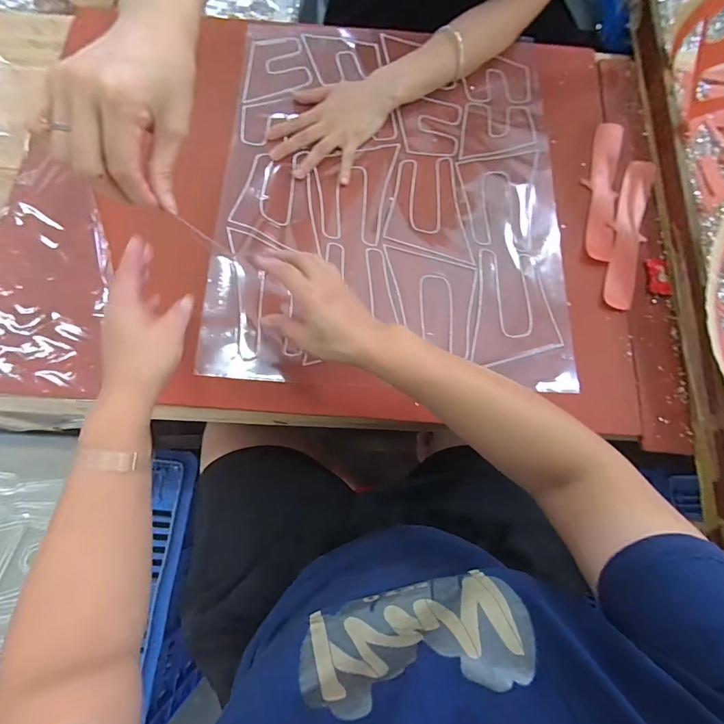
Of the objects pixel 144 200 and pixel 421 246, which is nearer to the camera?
pixel 144 200

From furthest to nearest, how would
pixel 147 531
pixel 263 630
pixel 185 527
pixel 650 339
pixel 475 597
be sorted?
pixel 185 527
pixel 650 339
pixel 263 630
pixel 147 531
pixel 475 597

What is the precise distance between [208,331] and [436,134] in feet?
1.367

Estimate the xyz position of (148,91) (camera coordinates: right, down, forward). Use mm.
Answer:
(-129, -164, 246)

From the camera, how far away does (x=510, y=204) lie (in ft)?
1.777

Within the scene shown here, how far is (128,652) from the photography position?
0.298 metres

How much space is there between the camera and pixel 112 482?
308 millimetres

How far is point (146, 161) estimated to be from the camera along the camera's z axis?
27.5 centimetres

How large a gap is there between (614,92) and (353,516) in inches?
28.50

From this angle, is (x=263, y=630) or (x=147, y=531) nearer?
(x=147, y=531)

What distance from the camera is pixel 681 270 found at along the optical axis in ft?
1.645

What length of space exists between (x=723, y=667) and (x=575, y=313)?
0.381 metres

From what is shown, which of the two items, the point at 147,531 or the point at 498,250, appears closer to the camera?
the point at 147,531

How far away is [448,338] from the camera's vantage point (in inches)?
19.34

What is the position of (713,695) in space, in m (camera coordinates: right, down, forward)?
(0.160, 0.152, 0.184)

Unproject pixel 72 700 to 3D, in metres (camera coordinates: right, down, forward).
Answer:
(-0.185, 0.217, 0.260)

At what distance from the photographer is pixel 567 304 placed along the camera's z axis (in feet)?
1.661

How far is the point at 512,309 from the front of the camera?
0.507 metres

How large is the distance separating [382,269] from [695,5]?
20.23 inches

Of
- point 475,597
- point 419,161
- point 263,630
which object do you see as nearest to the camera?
point 475,597

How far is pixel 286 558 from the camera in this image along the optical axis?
1.609ft

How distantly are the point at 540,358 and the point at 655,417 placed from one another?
142 mm

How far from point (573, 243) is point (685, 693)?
474 millimetres
